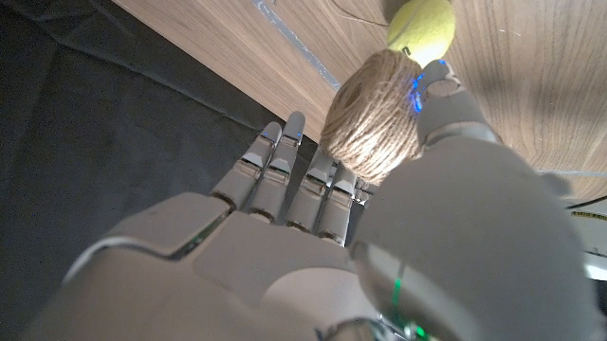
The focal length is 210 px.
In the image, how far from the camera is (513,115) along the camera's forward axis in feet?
1.154

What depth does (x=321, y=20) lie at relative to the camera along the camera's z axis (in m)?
0.290

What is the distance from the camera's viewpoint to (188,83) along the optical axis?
469 mm

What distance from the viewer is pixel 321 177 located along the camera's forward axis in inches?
5.01

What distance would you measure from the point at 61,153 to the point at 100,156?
0.047 meters

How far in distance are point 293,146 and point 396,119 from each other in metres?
0.062

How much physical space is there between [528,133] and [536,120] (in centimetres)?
4.3

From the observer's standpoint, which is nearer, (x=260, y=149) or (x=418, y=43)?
(x=260, y=149)

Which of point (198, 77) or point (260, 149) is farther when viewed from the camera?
point (198, 77)

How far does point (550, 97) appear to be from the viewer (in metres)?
0.297

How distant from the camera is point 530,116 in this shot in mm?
343

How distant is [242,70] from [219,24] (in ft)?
0.376

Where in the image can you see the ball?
(421,26)

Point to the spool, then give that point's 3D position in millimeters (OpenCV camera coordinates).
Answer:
(373, 119), at (34, -28, 108)

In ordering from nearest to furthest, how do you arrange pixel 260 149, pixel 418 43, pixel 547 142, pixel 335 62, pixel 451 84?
pixel 451 84 → pixel 260 149 → pixel 418 43 → pixel 335 62 → pixel 547 142

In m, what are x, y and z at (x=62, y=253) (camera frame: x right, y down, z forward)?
(-0.426, 0.121, 0.366)

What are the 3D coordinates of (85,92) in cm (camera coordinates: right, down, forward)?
(-39.0, -14.0, 37.1)

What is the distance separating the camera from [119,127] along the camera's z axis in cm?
40.2

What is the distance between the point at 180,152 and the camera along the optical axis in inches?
18.39
